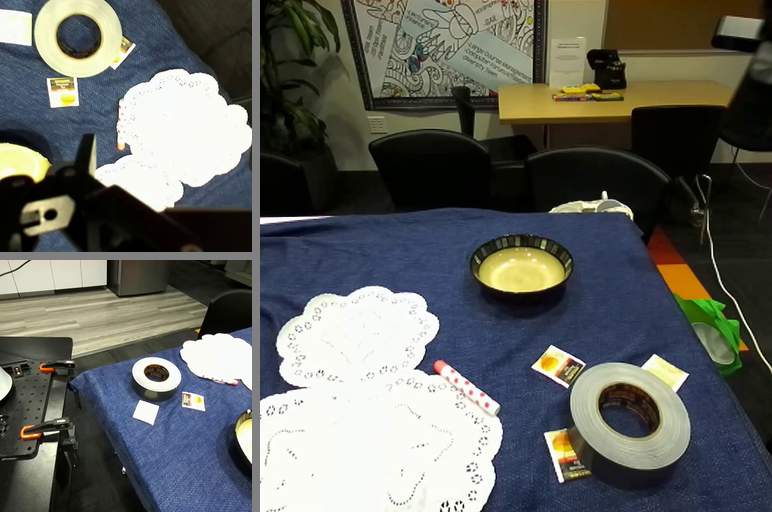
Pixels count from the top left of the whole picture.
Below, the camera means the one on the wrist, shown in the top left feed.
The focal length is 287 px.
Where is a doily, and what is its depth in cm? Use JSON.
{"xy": [188, 127], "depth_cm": 67.2}
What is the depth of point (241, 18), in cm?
134.7
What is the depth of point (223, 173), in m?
0.765
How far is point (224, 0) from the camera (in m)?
1.295
